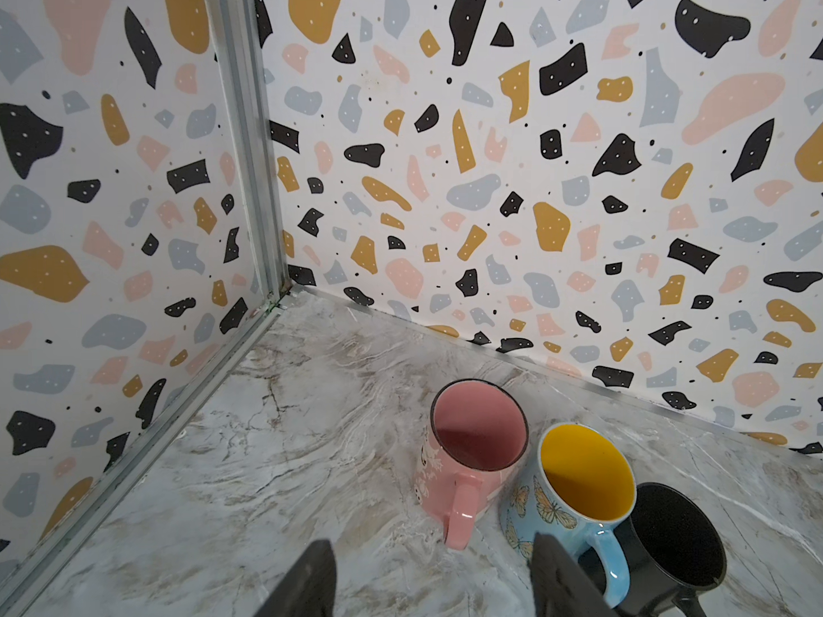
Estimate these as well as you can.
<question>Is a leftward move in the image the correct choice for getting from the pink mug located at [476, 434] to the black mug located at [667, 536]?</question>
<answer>No</answer>
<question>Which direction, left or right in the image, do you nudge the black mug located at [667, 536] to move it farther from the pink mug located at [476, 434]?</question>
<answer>Right</answer>
